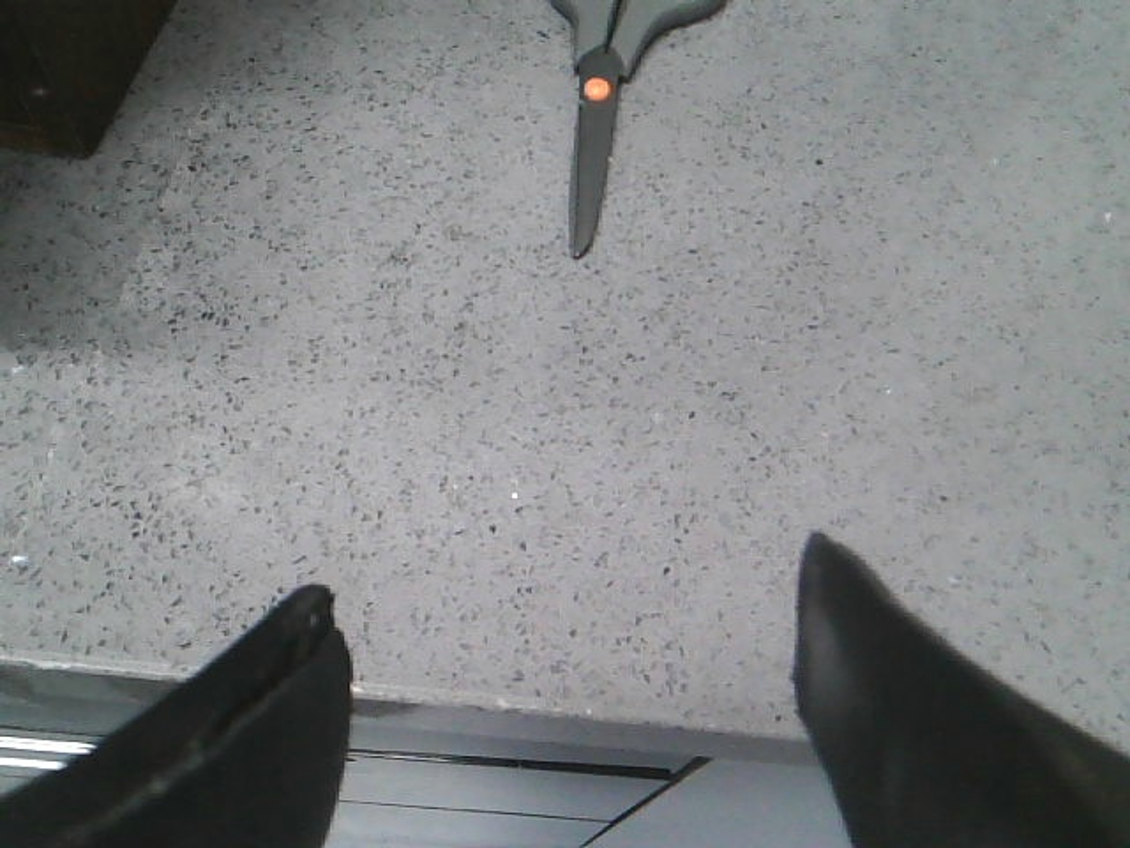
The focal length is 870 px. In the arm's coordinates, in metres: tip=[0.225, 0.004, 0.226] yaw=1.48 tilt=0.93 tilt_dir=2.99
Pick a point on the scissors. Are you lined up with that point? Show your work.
Scissors: pixel (613, 30)
Going straight down, the gripper lands at: (547, 793)
Offset right in the picture ≈ 0.028 m
Offset up in the picture ≈ 0.289 m
Picture right, in the arm's axes = (cos(yaw), sin(yaw)) = (cos(1.48), sin(1.48)) = (0.091, 0.996)
Picture up, in the arm's axes = (-sin(yaw), cos(yaw)) = (-0.996, 0.091)
Move = offset right * picture right + offset up * picture up = 0.028 * (0.091, 0.996) + 0.289 * (-0.996, 0.091) = (-0.285, 0.054) m
New position = tip + move = (0.225, 0.004) + (-0.285, 0.054) = (-0.060, 0.058) m
Distance to move = sqrt((-0.285)^2 + 0.054^2) = 0.290 m
Lined up (within 0.02 m)? 0.290 >= 0.02, so no
